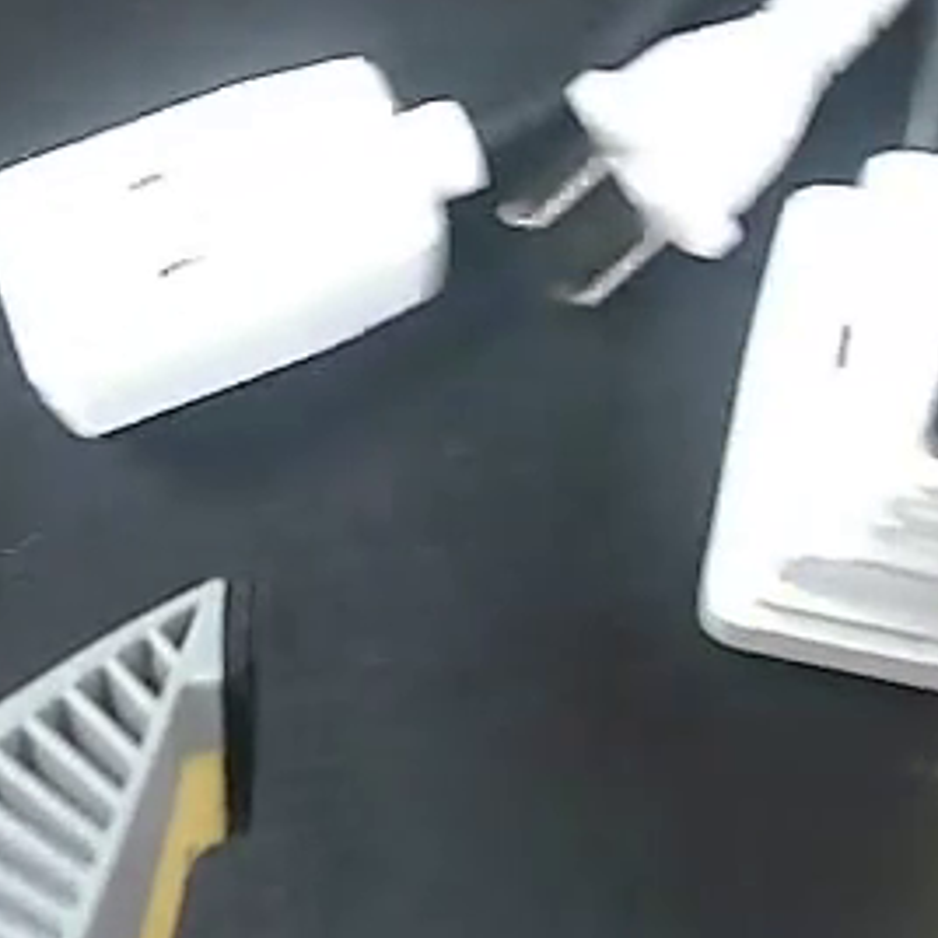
So how long's the slotted socket?

The maximum extent of the slotted socket is roughly 5.7 centimeters.

How broad is the slotted socket?

The estimated width of the slotted socket is 3.2 centimeters.

